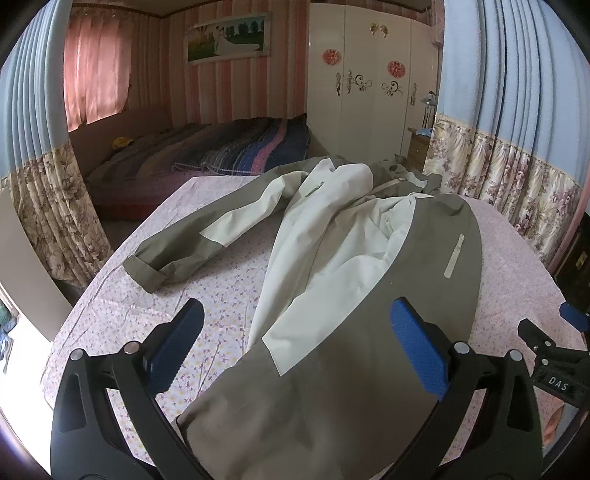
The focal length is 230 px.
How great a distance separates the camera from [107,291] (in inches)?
11.30

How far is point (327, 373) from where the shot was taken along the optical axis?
155mm

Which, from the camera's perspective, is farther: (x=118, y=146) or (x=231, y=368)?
(x=118, y=146)

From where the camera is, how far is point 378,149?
260.8 centimetres

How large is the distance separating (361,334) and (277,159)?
1391mm

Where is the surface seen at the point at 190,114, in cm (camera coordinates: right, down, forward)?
(-167.6, -194.8, 298.4)

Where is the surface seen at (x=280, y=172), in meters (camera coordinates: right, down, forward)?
(-0.034, -0.148, 0.520)

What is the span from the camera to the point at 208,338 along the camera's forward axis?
0.817ft

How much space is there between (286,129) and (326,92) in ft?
2.265

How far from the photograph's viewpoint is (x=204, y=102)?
288.1cm

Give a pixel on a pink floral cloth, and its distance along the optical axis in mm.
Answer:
(214,281), 329 mm

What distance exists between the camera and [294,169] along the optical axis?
55.3 cm

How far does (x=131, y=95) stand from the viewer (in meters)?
2.045

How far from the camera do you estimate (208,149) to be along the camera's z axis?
1626 millimetres

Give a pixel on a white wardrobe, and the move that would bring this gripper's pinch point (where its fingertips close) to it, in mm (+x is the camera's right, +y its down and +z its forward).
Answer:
[369,85], offset (873, -1810, 2024)

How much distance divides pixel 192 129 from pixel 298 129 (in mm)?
1451

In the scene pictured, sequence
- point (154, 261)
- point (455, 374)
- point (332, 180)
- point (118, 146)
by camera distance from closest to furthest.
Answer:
1. point (455, 374)
2. point (154, 261)
3. point (332, 180)
4. point (118, 146)

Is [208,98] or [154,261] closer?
[154,261]

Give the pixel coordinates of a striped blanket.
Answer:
[221,151]

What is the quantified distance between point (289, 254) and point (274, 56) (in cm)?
336.2
